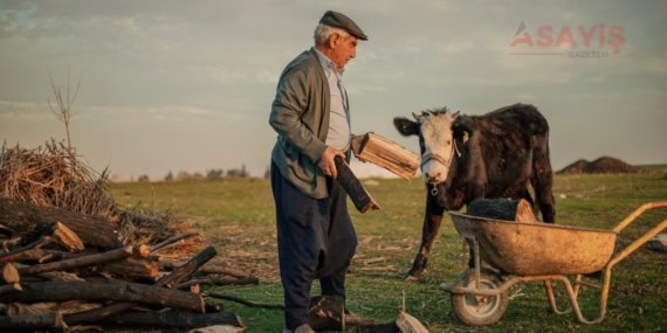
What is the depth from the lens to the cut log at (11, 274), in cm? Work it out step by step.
Opposite edges: (10, 262), (10, 283)
Physical size parallel to the image plane ~ 17.6 cm
Size in pixels = 283 - 262 = 21 px
Focal length ~ 750 px
Depth = focal length * physical size / size in pixels = 750 * 17.6 / 21 = 628.6 cm
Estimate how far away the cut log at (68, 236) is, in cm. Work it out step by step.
Opposite edges: (55, 222), (82, 250)
Physical size parallel to the image plane ~ 35.7 cm
Size in pixels = sqrt((82 - 55)**2 + (250 - 222)**2) = 39 px
Depth = focal length * physical size / size in pixels = 750 * 35.7 / 39 = 686.5 cm
